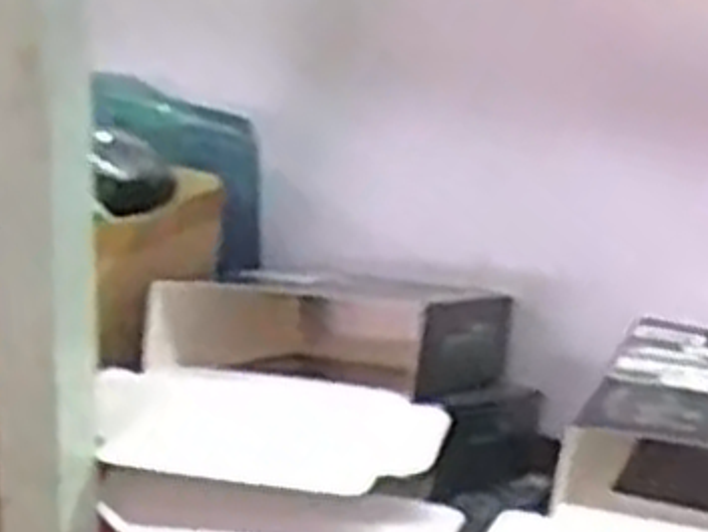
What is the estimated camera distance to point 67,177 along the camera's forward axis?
74.3cm

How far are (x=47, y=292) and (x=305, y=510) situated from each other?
175 millimetres

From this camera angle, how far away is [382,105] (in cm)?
100.8

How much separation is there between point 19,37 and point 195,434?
0.235m

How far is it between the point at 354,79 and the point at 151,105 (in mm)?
136

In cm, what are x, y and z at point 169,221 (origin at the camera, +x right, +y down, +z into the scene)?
(-11.4, -2.7, 92.0)

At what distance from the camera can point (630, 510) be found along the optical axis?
800 mm

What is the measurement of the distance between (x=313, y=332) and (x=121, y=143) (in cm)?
17.4

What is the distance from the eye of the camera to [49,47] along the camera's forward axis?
2.437 ft

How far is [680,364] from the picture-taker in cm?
85.0

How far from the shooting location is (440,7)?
980 mm

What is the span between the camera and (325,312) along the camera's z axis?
0.961m

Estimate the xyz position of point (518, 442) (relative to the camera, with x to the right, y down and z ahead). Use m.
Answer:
(0.106, 0.114, 0.955)

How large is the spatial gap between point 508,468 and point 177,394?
0.238 m

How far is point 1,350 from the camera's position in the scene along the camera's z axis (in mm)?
771

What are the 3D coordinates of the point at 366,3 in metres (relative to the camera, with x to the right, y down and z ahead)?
(0.008, -0.171, 0.977)

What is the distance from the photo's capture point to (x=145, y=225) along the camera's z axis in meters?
0.896

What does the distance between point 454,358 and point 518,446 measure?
11.9 centimetres
